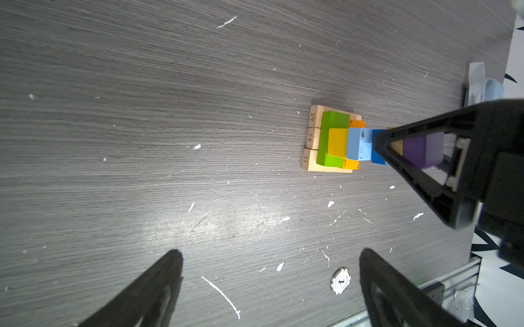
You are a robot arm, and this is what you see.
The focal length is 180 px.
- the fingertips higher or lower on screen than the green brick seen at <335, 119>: Lower
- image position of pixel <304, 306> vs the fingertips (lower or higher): Lower
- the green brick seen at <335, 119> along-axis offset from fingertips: 14.4cm
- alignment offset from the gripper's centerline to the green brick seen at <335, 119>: Right: 8.1cm and up: 2.9cm
